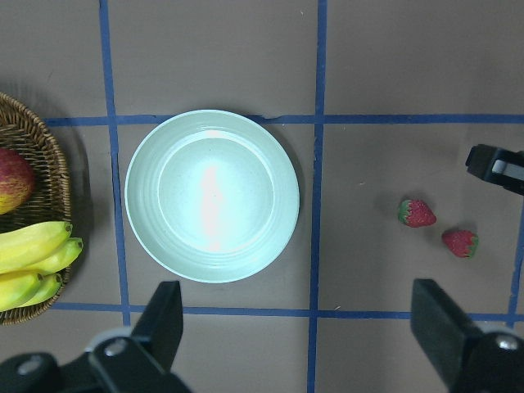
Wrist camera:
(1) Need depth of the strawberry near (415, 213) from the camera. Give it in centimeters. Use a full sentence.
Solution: The estimated depth of the strawberry near (415, 213) from the camera is 41.4 centimeters.
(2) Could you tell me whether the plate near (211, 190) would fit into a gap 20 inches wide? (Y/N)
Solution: Y.
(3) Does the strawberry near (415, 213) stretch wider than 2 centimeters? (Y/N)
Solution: Y.
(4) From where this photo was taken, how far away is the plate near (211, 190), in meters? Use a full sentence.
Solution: Measured from the camera, the plate near (211, 190) is 0.442 meters away.
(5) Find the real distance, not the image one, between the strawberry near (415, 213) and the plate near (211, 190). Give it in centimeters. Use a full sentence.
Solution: The real-world distance between the strawberry near (415, 213) and the plate near (211, 190) is approximately 22.8 centimeters.
